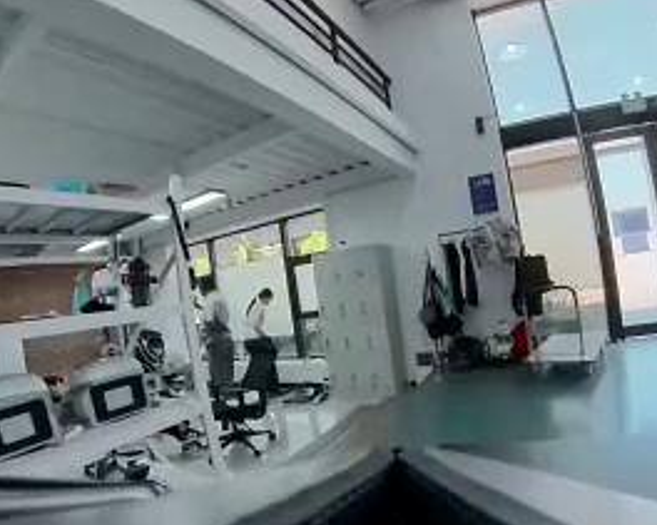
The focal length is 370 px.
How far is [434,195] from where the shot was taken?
14.097 ft

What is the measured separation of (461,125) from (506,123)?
0.575m

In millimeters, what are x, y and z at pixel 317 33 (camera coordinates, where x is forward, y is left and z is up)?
(3292, 166, 2184)

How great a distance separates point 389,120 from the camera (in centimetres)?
360.0

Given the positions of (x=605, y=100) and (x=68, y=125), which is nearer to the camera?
(x=68, y=125)

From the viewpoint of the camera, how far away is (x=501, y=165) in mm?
3888

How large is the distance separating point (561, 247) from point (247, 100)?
11.816 feet

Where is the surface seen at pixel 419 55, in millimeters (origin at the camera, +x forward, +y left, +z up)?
(4375, -1100, 2687)

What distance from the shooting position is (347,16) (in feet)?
13.619

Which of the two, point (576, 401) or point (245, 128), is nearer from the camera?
point (576, 401)

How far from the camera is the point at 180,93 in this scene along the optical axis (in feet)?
8.391

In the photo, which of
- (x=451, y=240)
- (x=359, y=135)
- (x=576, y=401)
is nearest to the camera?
(x=576, y=401)

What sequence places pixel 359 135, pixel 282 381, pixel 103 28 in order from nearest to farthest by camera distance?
pixel 103 28 → pixel 359 135 → pixel 282 381

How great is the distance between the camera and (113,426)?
51.97 inches

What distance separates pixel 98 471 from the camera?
1.379m

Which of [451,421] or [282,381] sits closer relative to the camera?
[451,421]

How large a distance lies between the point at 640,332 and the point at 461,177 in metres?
2.783

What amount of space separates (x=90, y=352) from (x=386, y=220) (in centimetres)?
489.2

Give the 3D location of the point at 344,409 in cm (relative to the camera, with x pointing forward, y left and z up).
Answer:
(397.2, -14.8, -161.4)

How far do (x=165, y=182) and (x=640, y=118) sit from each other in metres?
5.309

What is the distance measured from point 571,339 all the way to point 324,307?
2846 millimetres

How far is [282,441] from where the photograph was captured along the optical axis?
11.210ft

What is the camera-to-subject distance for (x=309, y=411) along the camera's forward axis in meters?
4.137
